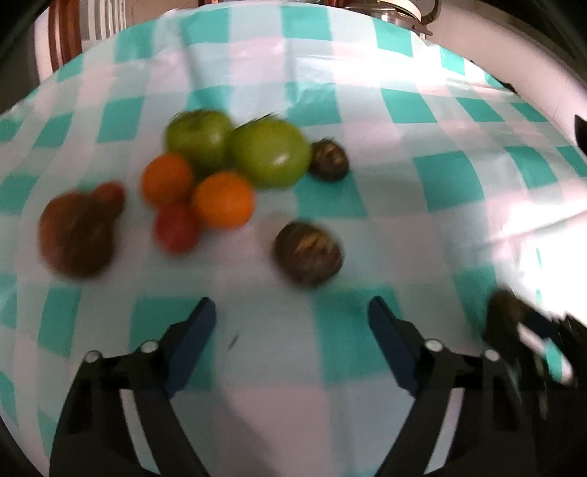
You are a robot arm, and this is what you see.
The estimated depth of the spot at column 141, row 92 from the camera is 0.170 m.
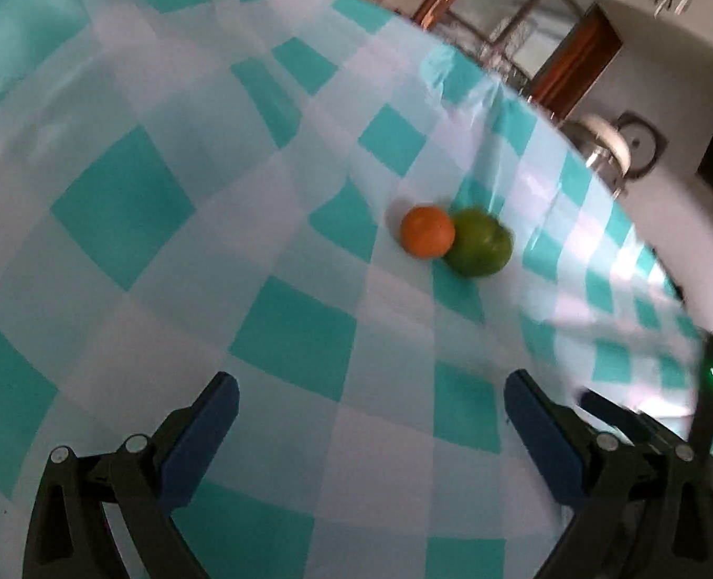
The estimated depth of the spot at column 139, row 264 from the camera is 0.131 m.
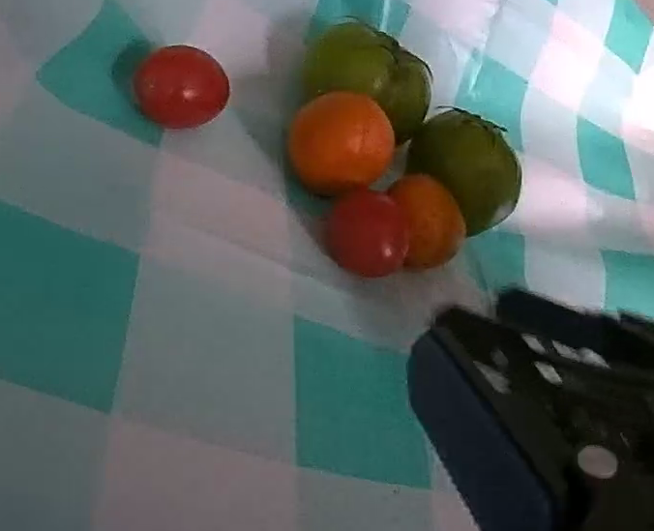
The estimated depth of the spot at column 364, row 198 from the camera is 0.233 m.
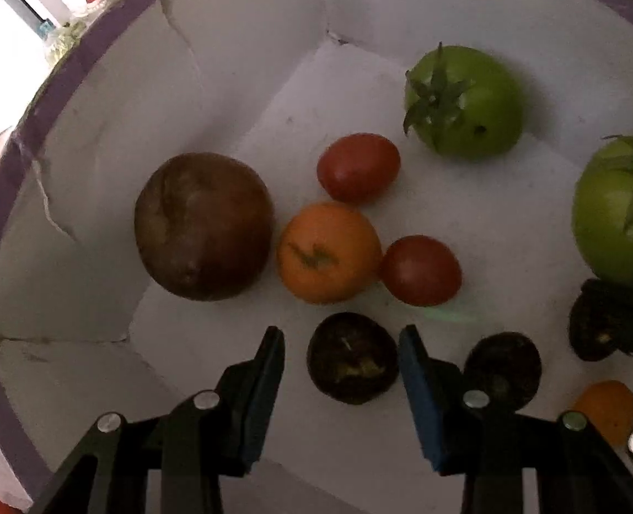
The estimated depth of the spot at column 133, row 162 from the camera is 0.136 m.
